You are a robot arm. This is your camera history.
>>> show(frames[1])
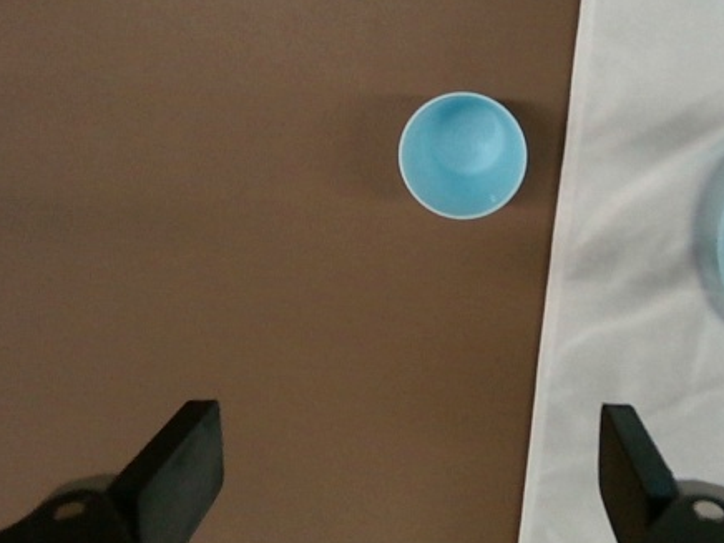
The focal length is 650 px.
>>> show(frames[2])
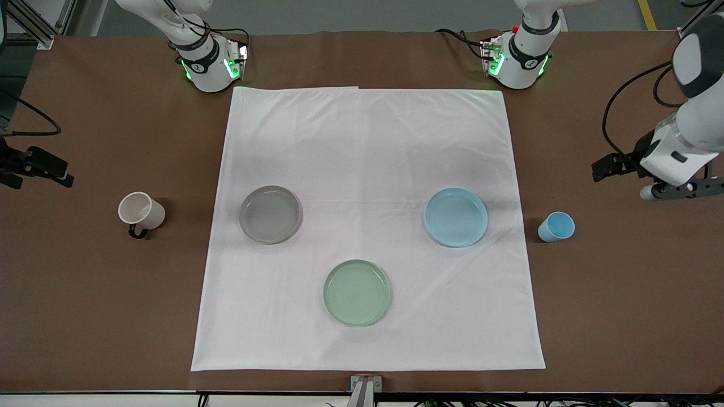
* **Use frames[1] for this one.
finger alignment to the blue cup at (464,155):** 2.0 cm right and 6.5 cm up
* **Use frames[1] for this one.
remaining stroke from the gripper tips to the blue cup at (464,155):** 29.7 cm
